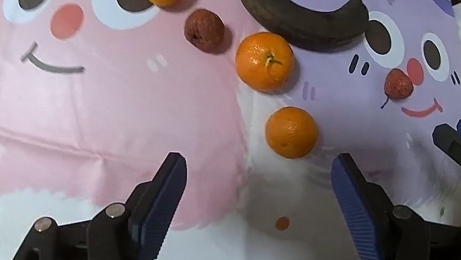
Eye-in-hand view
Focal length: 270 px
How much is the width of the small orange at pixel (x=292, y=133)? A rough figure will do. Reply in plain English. The estimated width of the small orange at pixel (x=292, y=133) is 4cm.
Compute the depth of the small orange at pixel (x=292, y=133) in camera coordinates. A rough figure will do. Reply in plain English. The estimated depth of the small orange at pixel (x=292, y=133) from the camera is 19cm.
